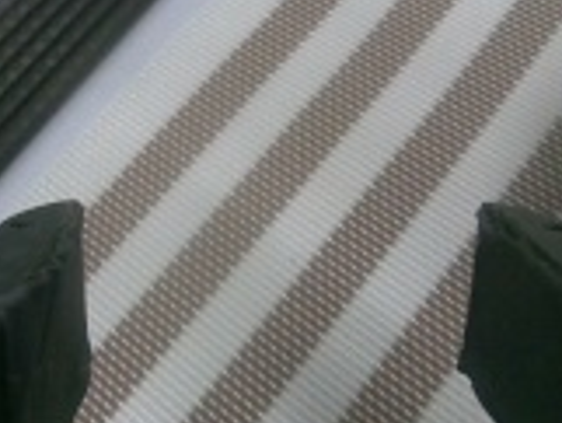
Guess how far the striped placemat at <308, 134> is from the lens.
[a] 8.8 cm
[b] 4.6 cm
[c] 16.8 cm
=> [c]
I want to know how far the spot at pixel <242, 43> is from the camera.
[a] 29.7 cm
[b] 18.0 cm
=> [b]
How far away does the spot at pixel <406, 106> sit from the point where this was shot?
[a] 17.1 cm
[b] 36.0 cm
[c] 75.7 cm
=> [a]
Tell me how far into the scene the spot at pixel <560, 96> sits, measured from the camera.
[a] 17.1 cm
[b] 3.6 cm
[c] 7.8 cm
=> [a]
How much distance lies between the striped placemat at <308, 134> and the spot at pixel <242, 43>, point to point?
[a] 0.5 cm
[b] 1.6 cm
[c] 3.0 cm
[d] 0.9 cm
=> [c]
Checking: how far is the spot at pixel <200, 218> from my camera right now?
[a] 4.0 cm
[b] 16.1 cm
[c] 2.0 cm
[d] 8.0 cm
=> [b]
